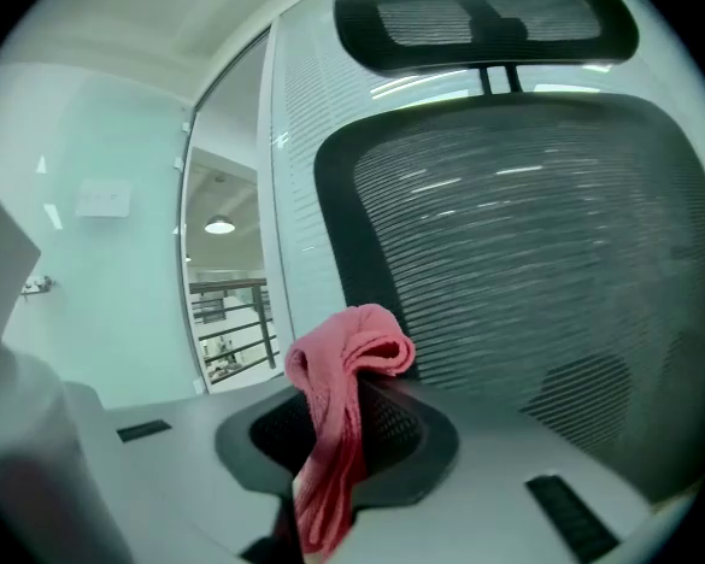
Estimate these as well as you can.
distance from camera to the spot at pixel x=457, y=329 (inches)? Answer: 4.9 in
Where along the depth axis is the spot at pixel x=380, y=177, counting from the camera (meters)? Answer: 0.172 m
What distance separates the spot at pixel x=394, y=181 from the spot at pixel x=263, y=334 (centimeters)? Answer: 171.2 cm
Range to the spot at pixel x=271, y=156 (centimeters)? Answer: 35.8 cm
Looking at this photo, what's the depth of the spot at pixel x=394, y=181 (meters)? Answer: 0.165 m
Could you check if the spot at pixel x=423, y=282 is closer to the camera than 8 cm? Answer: Nope
